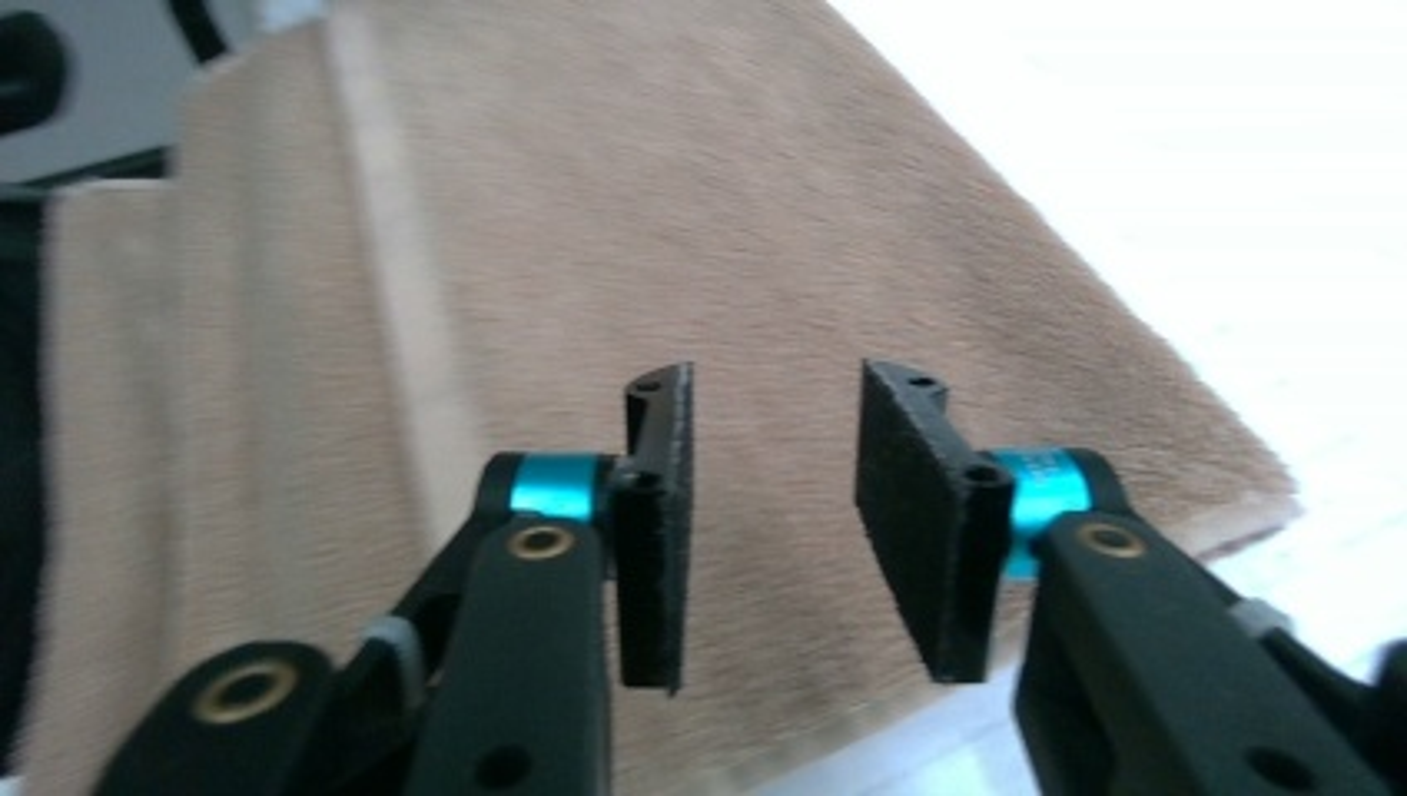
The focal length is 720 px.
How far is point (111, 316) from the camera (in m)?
0.24
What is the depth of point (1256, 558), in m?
0.16
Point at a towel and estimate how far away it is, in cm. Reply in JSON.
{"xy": [506, 203], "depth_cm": 24.4}
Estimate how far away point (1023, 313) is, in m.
0.19
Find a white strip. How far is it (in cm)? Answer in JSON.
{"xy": [436, 406], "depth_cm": 19.9}
